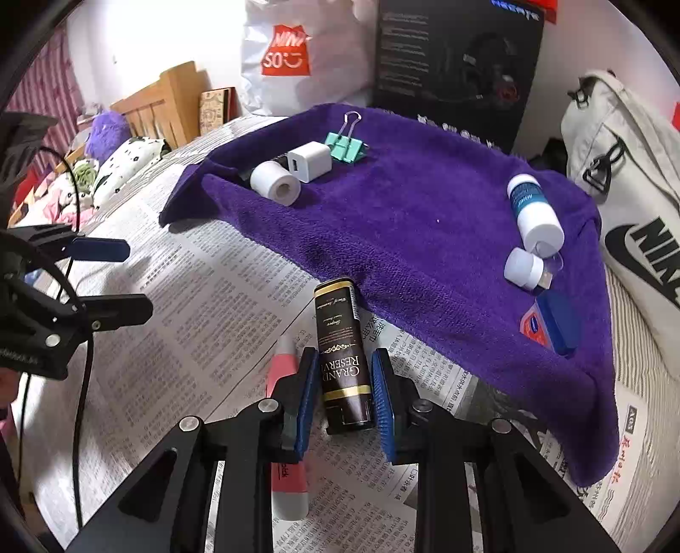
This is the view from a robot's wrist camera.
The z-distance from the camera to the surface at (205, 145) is 30.2 cm.
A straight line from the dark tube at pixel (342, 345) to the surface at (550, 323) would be 10.5 cm long.
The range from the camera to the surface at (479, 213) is 19.3 cm.
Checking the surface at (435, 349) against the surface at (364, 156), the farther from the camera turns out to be the surface at (364, 156).
